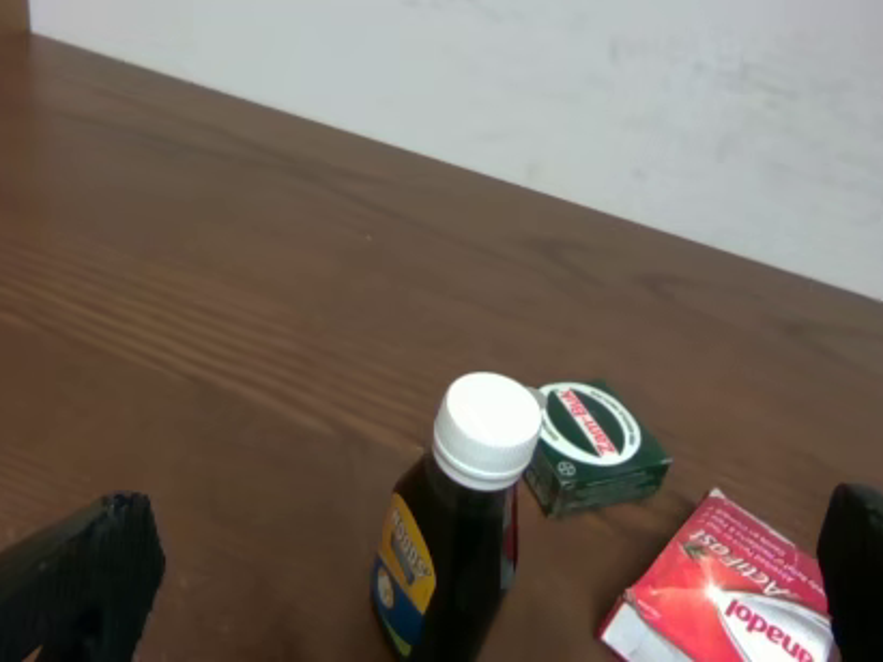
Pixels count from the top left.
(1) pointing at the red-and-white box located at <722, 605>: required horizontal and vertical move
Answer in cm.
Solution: right by 9.3; down by 14.9
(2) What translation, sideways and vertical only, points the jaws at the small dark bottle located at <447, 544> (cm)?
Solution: left by 0.7; down by 9.1
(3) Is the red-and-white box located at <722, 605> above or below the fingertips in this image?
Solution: below
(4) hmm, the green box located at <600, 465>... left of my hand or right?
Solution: right
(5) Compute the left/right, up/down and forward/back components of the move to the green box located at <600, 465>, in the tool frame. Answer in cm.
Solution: right by 5.8; down by 14.2; forward by 17.5
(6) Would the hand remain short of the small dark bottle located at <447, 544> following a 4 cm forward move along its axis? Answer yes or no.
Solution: yes
